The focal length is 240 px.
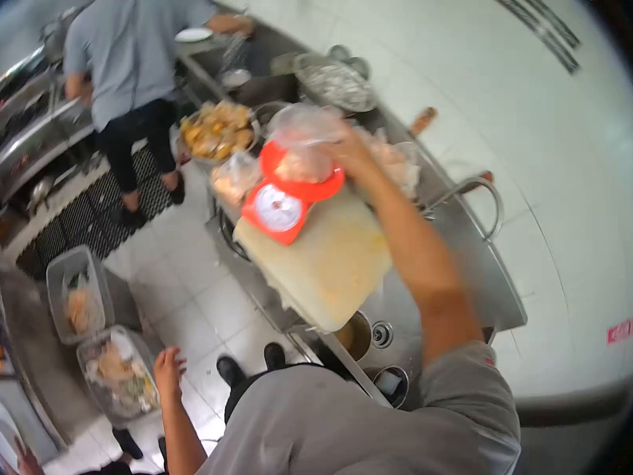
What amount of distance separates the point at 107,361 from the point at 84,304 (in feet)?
0.886

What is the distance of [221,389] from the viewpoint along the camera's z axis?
1.021 metres

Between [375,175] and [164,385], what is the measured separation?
54.5cm

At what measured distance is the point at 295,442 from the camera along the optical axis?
0.645 ft

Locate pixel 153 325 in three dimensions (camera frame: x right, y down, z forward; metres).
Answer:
(-0.875, 0.481, 1.044)

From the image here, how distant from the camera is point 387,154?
63.4cm

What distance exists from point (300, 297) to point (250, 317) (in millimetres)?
828

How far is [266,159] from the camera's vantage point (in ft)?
1.450

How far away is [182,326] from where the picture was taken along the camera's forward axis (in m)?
1.104

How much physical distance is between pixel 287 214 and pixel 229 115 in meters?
0.319

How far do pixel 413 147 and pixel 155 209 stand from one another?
4.684 feet

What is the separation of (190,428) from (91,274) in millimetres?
764

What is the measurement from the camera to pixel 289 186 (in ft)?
1.493

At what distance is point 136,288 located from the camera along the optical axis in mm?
1055

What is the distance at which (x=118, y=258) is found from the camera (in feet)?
3.540

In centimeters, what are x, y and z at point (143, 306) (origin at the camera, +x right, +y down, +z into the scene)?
(-93.9, 38.3, 105.1)

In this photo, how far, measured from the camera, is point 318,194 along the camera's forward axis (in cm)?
46.8

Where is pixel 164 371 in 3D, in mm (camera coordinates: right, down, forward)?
(-304, 278, 371)
